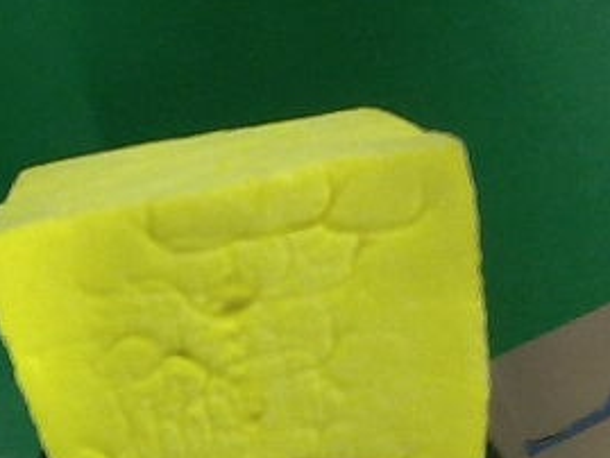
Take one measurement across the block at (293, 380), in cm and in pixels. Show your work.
Actual size ≈ 5.9 cm
Edges: (37, 430), (489, 342)
Apparent size = √((489 − 37)² + (430 − 342)²) = 460 px
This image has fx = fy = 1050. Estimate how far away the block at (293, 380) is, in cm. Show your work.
Distance = focal length × actual size ÷ apparent size = 1050 × 5.9 ÷ 460 = 13.5 cm
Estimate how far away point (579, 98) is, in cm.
27.3
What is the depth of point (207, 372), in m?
0.133
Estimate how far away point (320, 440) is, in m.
0.135
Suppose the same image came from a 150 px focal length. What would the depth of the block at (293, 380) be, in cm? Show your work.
Distance = focal length × actual size ÷ apparent size = 150 × 5.9 ÷ 460 = 1.9 cm
